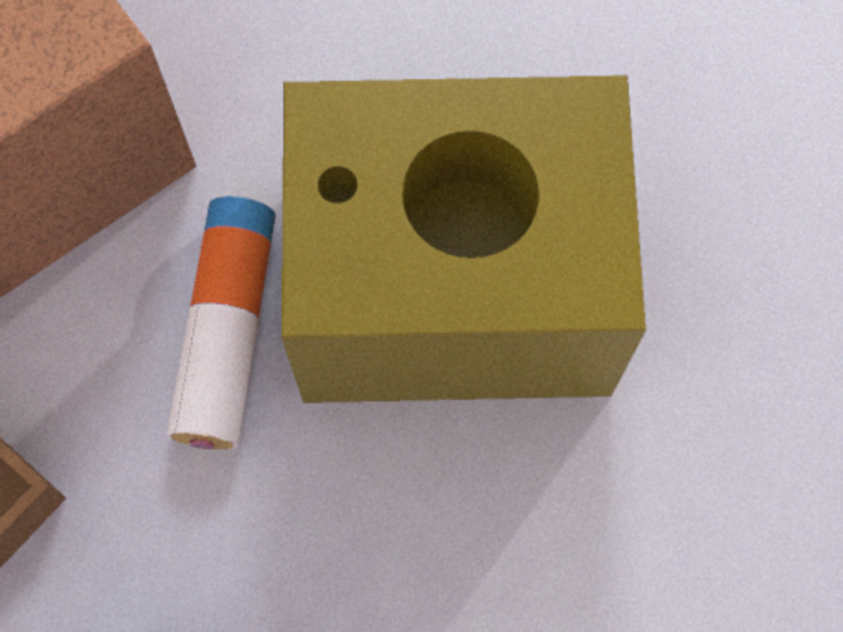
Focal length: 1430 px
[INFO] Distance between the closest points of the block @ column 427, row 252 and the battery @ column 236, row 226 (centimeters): 0.7
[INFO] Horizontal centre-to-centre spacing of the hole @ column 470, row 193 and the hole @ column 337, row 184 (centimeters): 3.1
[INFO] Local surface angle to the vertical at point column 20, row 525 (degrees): 1
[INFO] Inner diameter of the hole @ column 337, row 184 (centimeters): 0.9
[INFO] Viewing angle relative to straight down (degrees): 17
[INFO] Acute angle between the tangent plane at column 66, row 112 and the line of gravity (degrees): 0
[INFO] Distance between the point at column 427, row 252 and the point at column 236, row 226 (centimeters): 7.0
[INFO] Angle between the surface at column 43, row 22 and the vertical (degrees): 90
